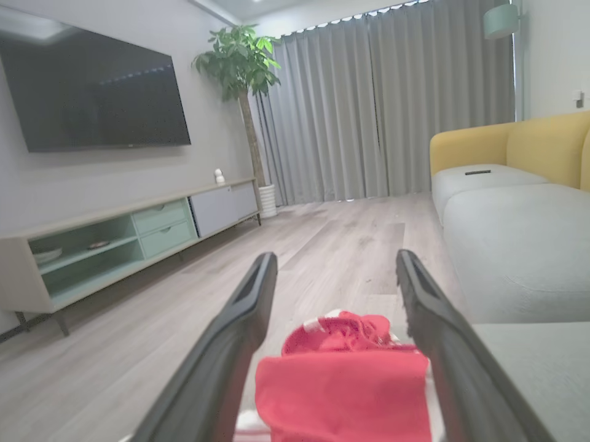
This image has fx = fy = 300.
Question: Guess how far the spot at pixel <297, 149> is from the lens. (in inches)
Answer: Around 159.5 in.

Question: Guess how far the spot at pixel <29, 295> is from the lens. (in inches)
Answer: Around 58.2 in.

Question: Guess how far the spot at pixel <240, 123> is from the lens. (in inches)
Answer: Around 147.3 in.

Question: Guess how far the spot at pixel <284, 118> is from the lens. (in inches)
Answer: Around 158.1 in.

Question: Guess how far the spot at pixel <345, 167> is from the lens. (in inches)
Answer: Around 152.8 in.

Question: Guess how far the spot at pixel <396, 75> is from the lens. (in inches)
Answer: Around 133.9 in.

